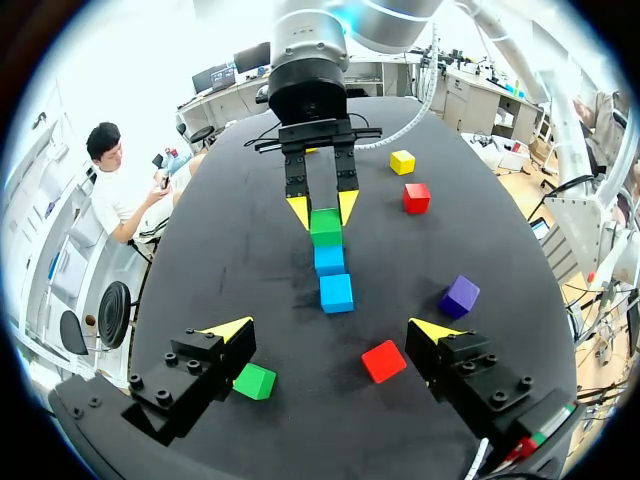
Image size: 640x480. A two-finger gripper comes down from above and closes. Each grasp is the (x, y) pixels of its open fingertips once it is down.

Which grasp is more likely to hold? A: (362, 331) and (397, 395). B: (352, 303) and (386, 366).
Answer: A

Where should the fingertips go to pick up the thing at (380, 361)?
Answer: [[356, 376], [404, 348]]

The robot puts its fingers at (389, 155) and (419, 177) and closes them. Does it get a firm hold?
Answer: Yes

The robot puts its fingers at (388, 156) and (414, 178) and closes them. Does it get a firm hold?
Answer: Yes

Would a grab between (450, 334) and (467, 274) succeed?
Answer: Yes

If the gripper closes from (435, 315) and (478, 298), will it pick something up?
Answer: Yes

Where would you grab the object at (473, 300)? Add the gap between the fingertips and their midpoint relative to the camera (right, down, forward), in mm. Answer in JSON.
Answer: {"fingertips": [[437, 286], [472, 313]], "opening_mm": 54, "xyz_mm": [139, 61, 196]}

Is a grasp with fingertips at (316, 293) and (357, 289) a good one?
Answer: Yes

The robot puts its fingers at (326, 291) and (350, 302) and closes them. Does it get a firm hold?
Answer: No

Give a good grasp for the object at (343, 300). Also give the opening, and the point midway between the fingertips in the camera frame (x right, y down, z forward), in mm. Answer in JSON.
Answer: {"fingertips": [[313, 300], [362, 295]], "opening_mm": 52, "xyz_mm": [8, 56, 218]}

